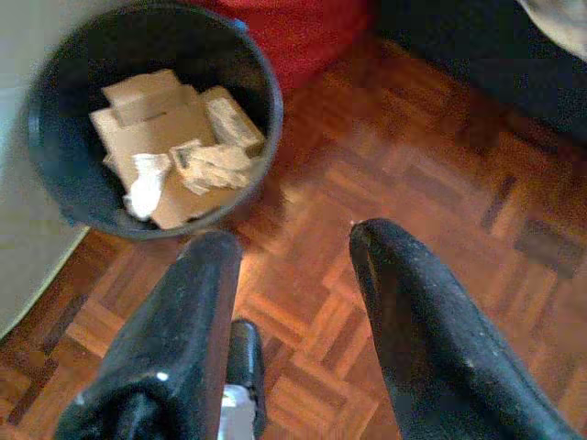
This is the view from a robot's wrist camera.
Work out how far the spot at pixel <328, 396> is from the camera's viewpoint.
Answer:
0.634 m
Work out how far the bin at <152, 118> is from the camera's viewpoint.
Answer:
0.510 m
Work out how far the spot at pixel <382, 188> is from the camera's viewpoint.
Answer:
0.681 m
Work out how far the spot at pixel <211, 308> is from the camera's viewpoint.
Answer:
0.065 m
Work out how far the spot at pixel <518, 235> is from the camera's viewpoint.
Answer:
0.680 m
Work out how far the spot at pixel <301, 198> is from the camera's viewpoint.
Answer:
0.674 m
